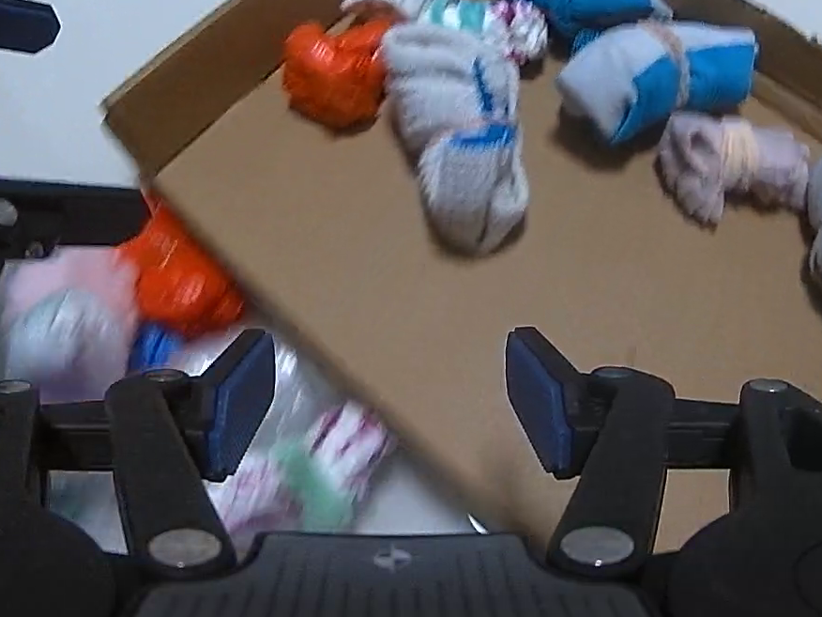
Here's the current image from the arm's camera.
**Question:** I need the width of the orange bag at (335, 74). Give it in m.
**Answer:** Maybe 0.044 m.

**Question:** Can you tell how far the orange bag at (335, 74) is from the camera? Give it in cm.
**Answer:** Depth: 27.8 cm.

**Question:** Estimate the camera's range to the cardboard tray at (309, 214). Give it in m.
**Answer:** 0.275 m from the camera.

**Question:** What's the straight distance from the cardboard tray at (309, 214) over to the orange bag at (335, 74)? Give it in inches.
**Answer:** 2.3 in

